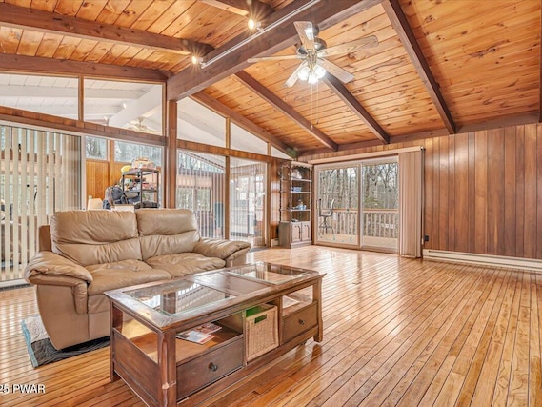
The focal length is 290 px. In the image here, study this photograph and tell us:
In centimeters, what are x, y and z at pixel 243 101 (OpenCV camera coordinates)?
(-54, -201, 581)

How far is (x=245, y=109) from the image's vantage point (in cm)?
607

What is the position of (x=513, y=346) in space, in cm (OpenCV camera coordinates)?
(178, 105, 211)

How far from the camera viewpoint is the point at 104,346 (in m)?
2.19

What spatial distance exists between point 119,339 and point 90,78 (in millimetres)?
4112

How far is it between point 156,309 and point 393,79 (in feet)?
14.7

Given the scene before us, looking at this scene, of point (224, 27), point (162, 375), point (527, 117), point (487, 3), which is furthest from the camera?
point (527, 117)

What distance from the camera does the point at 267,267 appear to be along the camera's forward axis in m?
2.50

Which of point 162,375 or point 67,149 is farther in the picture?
point 67,149

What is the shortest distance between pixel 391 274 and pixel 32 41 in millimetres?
5512

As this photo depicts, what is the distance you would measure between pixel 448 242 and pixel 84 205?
602cm

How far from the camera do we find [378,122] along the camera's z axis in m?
5.70

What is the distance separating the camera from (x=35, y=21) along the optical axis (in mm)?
3081

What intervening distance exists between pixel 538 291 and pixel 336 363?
317 centimetres

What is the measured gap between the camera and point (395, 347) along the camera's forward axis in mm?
2116

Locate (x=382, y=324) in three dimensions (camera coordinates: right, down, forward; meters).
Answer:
(0.96, 1.04, 2.50)

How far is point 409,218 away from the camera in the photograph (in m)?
5.69

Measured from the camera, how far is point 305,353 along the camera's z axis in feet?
6.71

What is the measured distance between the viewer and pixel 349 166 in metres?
6.68

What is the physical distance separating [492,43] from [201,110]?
4.61 metres

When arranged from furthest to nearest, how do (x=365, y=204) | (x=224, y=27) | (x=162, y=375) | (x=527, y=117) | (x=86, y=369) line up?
(x=365, y=204), (x=527, y=117), (x=224, y=27), (x=86, y=369), (x=162, y=375)

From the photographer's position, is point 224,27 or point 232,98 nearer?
point 224,27

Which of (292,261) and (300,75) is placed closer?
(300,75)
